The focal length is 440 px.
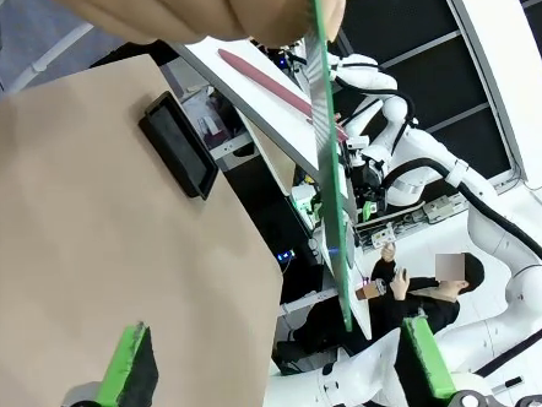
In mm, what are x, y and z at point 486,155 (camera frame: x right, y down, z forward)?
(2550, -581, 4839)

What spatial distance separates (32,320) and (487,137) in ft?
17.221

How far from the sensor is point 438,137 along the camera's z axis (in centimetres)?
482.1

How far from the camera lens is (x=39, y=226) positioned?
0.426 meters

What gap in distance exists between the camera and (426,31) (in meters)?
4.349

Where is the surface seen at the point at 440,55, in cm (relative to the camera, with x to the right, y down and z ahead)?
(184.5, -161.7, 443.2)

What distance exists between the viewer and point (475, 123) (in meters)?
4.688

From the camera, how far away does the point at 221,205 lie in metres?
0.894

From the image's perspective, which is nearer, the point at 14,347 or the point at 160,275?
the point at 14,347

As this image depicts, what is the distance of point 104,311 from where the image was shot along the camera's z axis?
18.37 inches

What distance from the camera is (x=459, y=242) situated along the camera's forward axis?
4.340 metres

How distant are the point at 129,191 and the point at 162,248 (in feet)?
0.310

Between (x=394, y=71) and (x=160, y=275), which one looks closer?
(x=160, y=275)

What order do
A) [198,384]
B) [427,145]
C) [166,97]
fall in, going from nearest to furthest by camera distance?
[198,384] < [166,97] < [427,145]

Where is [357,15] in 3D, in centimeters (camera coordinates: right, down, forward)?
(90.9, -199.8, 437.3)

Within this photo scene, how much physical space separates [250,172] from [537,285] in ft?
5.326

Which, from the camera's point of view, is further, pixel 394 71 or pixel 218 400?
pixel 394 71

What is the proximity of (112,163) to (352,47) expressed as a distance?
4380mm

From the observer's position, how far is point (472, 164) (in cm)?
490.9

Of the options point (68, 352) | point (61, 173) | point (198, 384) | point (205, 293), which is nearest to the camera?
point (68, 352)

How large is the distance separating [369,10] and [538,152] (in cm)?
255.6

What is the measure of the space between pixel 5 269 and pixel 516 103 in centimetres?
513.6

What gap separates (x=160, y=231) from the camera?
647mm
